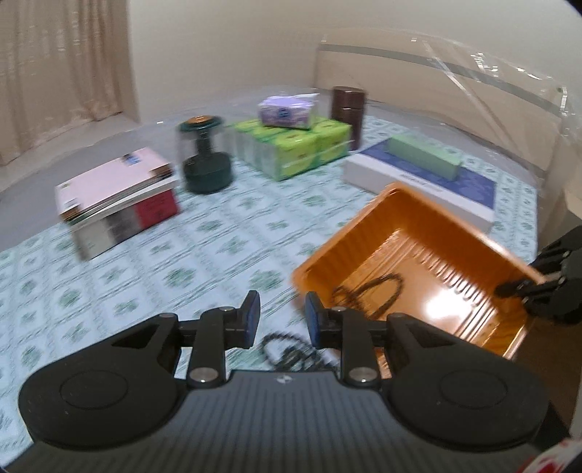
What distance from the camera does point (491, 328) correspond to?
24.1 centimetres

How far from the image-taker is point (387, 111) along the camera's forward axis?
4.107 feet

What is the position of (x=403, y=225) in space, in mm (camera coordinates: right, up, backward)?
(171, 9, -361)

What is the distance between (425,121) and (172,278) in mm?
1312

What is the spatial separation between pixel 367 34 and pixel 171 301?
169.7 centimetres

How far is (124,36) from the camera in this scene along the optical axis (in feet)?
2.834

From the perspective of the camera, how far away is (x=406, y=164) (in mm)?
574

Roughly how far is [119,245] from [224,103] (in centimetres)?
113.6

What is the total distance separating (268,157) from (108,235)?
1.239ft

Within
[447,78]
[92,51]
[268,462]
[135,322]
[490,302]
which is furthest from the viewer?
[92,51]

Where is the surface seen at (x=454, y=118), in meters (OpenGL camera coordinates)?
(0.857, 0.568, -1.083)

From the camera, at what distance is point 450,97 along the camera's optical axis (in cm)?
105.5

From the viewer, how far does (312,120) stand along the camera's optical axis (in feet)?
2.089

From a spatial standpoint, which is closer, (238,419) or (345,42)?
(238,419)

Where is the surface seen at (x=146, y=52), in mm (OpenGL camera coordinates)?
(-632, 815, -921)

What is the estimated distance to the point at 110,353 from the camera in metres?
0.060

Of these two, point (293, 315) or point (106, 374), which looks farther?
point (293, 315)

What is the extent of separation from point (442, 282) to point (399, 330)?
0.931 feet

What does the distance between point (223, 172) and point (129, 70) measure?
0.944 m

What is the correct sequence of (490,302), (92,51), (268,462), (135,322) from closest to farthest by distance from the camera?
(268,462)
(490,302)
(135,322)
(92,51)

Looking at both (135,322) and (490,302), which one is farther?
(135,322)

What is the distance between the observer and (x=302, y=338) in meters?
0.307

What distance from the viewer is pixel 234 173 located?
2.088ft
